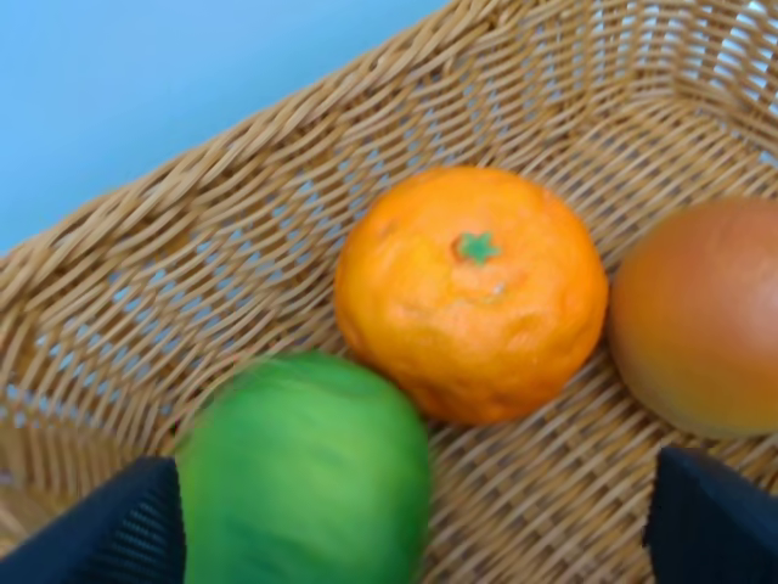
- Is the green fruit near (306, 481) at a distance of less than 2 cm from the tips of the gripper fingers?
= no
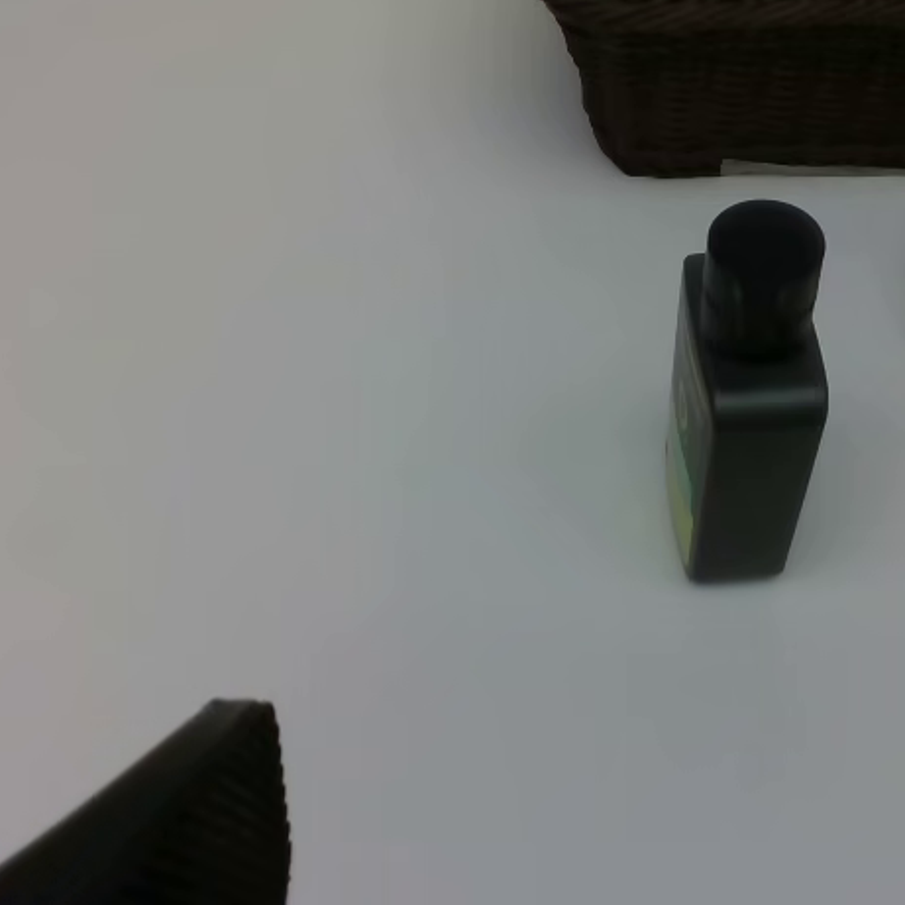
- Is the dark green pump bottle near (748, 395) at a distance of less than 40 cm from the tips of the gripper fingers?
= yes
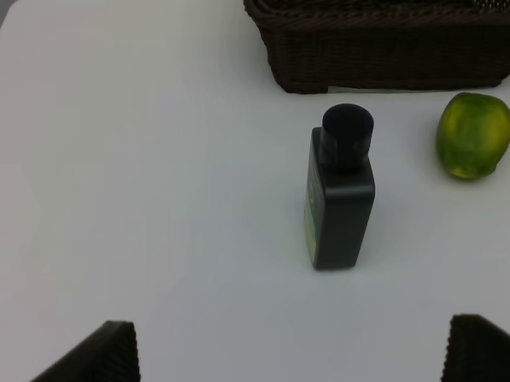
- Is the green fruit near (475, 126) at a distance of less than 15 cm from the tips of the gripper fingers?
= no
